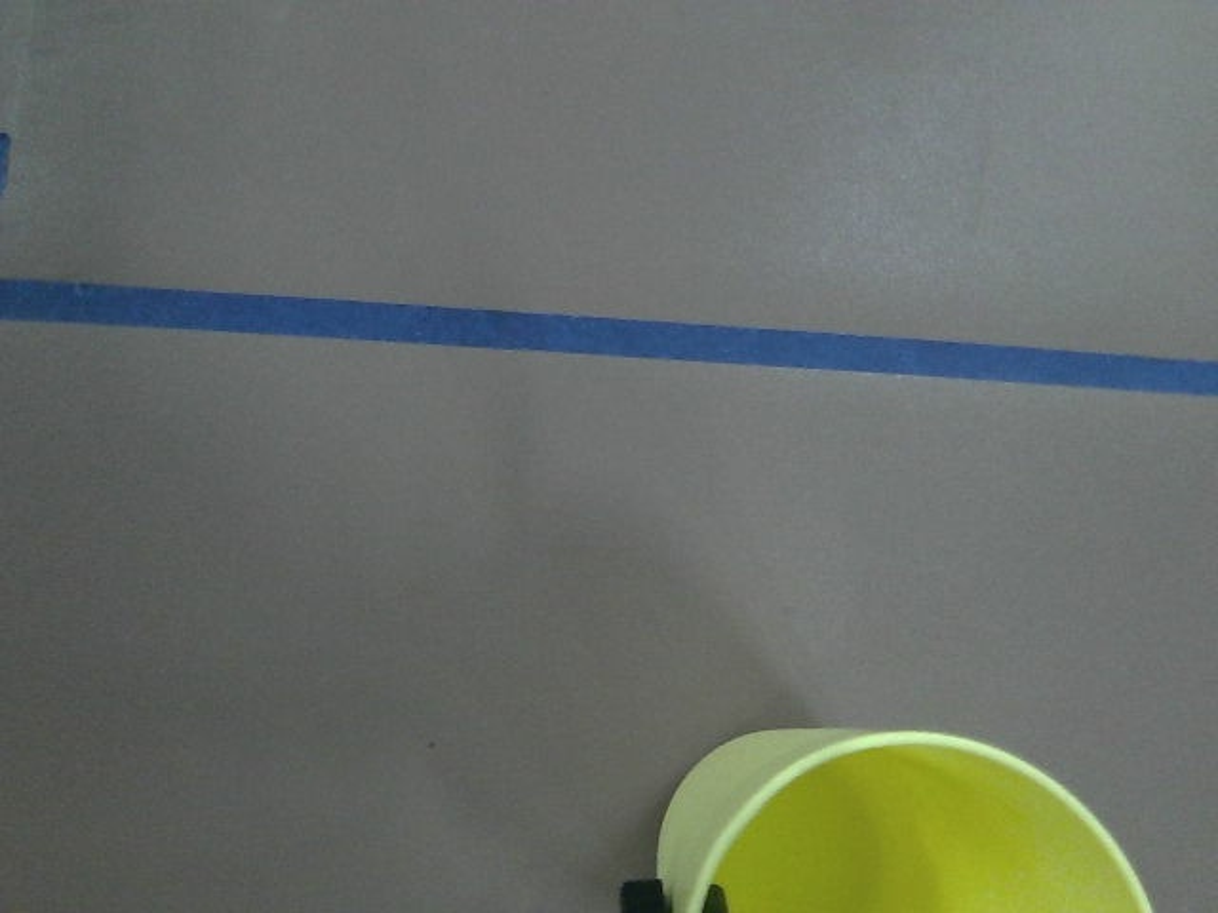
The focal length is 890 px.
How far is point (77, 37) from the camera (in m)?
0.224
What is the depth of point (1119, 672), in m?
0.231
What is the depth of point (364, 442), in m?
0.216
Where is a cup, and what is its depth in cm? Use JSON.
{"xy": [903, 828], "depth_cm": 20.9}
